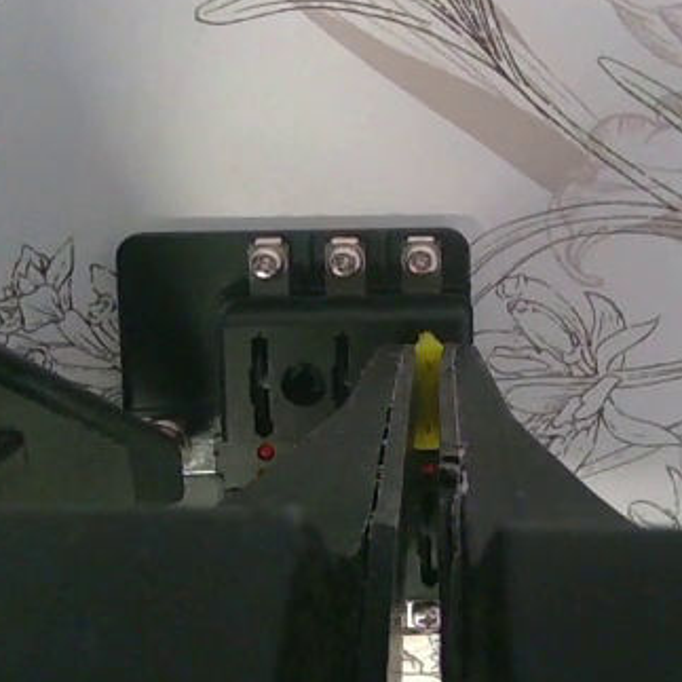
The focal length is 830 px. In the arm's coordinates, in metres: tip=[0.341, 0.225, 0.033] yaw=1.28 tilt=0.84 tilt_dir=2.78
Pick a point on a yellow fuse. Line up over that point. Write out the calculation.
Yellow fuse: pixel (425, 351)
Going straight down, the gripper lands at: (399, 346)
Offset right in the picture ≈ 0.003 m
Offset up in the picture ≈ 0.004 m
Picture right, in the arm's axes = (cos(yaw), sin(yaw)) = (cos(1.28), sin(1.28)) = (0.287, 0.958)
Picture up, in the arm's axes = (-sin(yaw), cos(yaw)) = (-0.958, 0.287)
Move = offset right × picture right + offset up × picture up = 0.003 × (0.287, 0.958) + 0.004 × (-0.958, 0.287) = (-0.003, 0.004) m
New position = tip + move = (0.341, 0.225) + (-0.003, 0.004) = (0.338, 0.229) m
Distance to move = √((-0.003)² + 0.004²) = 0.005 m
Lined up before moving (within 0.02 m)? 0.005 < 0.02, so yes
